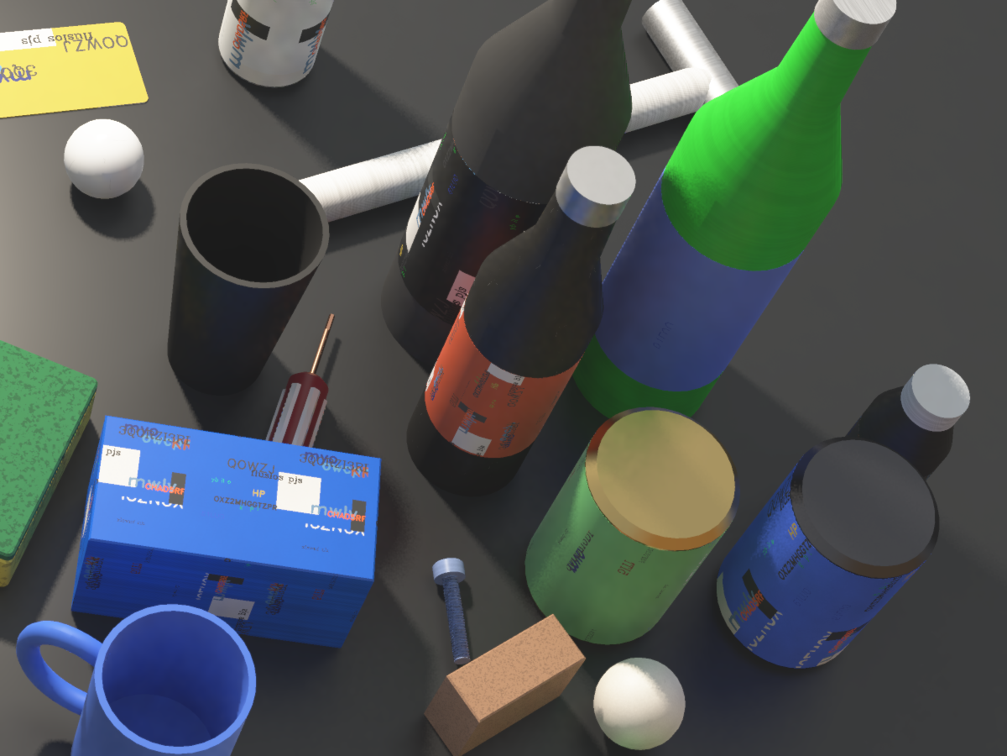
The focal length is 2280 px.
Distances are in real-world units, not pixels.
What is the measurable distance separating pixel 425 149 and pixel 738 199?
0.780ft

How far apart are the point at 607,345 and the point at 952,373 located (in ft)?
0.56

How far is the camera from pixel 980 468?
4.015ft

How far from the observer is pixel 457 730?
3.412 feet

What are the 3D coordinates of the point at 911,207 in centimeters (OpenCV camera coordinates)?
(23.4, -9.7, 130.8)

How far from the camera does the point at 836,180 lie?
1.03m

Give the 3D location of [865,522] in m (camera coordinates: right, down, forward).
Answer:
(0.167, 0.066, 1.050)

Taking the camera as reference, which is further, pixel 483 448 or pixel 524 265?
pixel 483 448

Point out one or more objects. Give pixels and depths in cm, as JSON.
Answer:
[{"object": "box", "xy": [228, 531], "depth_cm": 100.3}, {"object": "mug", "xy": [150, 683], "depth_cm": 101.7}]

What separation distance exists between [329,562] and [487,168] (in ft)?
0.63

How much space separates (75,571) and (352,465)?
0.455 ft

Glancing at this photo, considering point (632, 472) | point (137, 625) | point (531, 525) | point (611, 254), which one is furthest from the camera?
point (611, 254)

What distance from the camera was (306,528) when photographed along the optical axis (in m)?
1.01

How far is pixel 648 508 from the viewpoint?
3.353 feet

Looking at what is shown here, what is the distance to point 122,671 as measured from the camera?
0.99 meters

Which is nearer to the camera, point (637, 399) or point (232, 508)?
point (232, 508)

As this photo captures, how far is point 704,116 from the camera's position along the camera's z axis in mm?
1036

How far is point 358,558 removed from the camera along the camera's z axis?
1.01 meters
